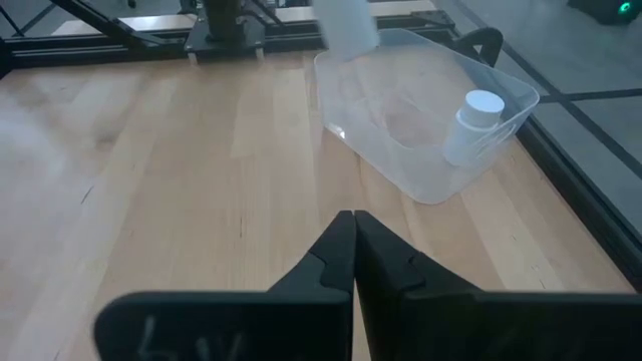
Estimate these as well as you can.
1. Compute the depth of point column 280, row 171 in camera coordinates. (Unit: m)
0.355 m
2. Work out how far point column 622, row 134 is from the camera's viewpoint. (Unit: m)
1.693 m
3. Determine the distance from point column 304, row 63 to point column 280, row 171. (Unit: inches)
9.6 in
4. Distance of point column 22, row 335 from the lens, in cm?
24.4 cm
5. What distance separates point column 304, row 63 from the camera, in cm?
52.1 cm
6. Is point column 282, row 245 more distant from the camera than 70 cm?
no
